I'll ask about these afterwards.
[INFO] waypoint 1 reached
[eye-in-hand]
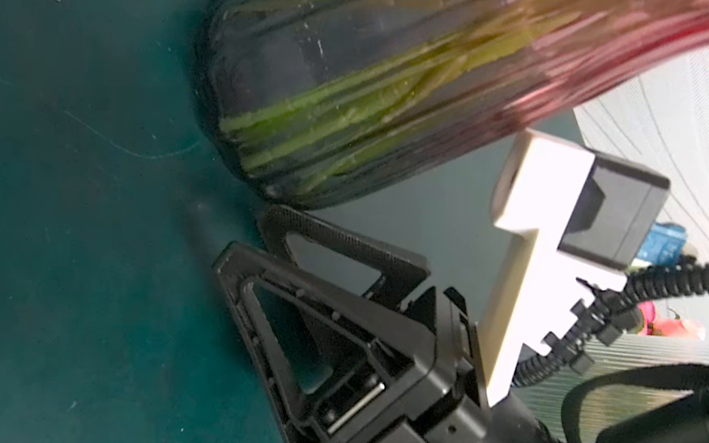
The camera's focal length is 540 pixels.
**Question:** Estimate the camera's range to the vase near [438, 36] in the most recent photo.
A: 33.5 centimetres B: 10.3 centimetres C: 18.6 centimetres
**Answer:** C: 18.6 centimetres

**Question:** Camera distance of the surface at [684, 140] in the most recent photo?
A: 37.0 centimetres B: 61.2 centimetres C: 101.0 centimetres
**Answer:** B: 61.2 centimetres

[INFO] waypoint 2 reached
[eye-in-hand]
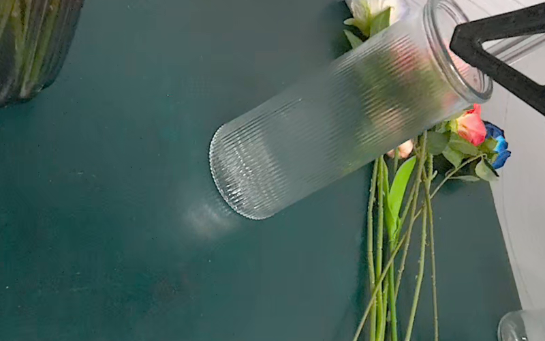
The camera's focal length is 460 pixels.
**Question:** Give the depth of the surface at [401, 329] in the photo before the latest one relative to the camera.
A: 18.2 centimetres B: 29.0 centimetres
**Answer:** A: 18.2 centimetres

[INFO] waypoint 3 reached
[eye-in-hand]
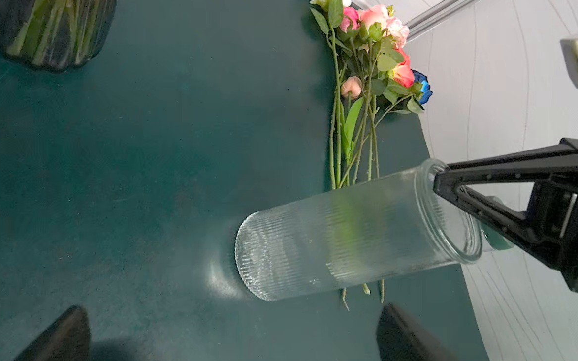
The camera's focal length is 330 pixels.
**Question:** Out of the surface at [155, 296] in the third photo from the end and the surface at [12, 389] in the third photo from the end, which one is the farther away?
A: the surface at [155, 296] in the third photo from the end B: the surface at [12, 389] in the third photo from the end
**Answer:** A: the surface at [155, 296] in the third photo from the end

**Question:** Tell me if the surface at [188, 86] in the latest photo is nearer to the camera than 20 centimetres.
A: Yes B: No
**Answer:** B: No

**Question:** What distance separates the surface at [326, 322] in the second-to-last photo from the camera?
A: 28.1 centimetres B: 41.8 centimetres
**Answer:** B: 41.8 centimetres

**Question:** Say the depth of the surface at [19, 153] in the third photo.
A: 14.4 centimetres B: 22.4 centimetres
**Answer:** B: 22.4 centimetres

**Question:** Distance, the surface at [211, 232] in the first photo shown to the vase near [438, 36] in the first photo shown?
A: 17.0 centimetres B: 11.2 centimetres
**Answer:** B: 11.2 centimetres

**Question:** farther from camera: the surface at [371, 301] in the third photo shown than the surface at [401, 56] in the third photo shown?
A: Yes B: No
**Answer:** B: No

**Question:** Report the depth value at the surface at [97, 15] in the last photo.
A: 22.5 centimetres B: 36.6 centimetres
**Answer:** A: 22.5 centimetres

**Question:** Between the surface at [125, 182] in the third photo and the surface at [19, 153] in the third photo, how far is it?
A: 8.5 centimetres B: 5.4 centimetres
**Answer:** A: 8.5 centimetres

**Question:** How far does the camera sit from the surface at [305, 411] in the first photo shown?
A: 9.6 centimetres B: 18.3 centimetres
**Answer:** B: 18.3 centimetres

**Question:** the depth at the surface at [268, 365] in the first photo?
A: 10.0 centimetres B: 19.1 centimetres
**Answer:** B: 19.1 centimetres

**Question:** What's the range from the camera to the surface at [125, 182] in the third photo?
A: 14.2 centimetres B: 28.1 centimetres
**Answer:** B: 28.1 centimetres

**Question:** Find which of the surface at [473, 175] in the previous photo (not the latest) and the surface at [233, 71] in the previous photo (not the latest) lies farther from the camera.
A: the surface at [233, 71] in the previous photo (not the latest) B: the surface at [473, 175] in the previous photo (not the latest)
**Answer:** B: the surface at [473, 175] in the previous photo (not the latest)

